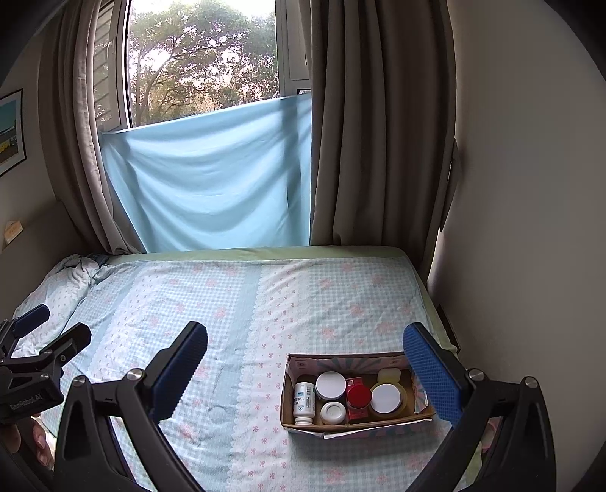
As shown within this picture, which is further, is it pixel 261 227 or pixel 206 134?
pixel 261 227

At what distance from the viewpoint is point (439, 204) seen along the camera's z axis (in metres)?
0.786

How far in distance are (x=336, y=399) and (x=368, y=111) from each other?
0.881m

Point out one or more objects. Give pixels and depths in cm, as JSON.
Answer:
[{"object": "white bottle", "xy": [305, 403], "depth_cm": 44.3}, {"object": "red-capped bottle", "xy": [359, 397], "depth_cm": 41.7}, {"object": "blue cloth", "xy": [212, 178], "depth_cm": 103.8}, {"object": "cardboard box", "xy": [354, 426], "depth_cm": 35.2}]

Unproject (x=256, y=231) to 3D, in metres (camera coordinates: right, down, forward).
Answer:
(-0.251, -0.146, 1.215)

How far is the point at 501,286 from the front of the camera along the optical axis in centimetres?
50.6

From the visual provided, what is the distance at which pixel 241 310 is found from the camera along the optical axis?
733 millimetres

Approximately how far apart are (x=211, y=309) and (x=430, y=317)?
28.49 inches

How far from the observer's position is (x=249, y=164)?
1001 millimetres

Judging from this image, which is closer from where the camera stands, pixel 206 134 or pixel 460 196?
pixel 460 196

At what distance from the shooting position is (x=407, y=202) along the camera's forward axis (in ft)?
2.935

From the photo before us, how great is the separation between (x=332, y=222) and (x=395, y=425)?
0.794 m

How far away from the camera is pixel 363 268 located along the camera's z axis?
851 millimetres

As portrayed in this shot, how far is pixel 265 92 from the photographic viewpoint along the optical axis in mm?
831

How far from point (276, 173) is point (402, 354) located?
0.911m

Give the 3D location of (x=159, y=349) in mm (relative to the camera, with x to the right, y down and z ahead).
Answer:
(-460, 287, 600)

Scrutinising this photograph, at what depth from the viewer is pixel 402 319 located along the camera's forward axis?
0.655 metres
